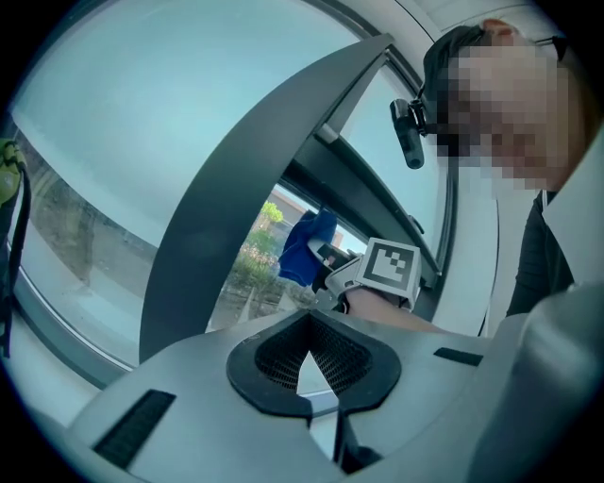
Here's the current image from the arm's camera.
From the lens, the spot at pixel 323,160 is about 22.8 cm away.
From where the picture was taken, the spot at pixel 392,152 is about 39.1 cm away.
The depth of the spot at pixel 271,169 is 14.8 cm.
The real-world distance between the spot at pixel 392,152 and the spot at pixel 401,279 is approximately 46.2 cm.
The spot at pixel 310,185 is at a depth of 25.6 cm.
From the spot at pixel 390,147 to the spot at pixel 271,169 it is 46.4 cm.
